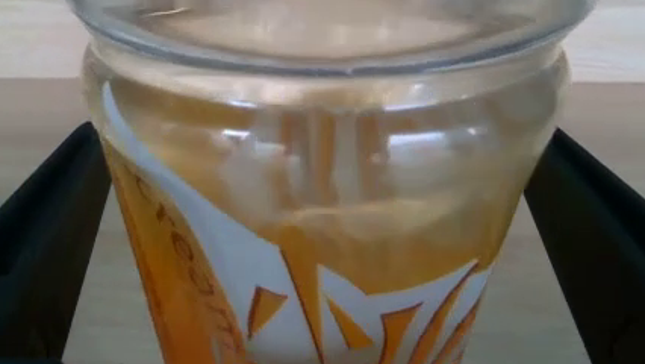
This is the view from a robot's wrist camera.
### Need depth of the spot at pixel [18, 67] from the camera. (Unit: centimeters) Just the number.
40

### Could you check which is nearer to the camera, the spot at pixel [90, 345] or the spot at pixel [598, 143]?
spot at pixel [90, 345]

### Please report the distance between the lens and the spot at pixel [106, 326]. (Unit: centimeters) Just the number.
21

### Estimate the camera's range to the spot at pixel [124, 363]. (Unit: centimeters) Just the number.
20

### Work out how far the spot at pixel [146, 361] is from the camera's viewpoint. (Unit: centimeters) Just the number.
20

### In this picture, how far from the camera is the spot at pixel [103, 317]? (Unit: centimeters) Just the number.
21

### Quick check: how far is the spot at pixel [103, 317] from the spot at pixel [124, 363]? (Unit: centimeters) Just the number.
3

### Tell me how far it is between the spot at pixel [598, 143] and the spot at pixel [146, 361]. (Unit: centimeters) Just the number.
31

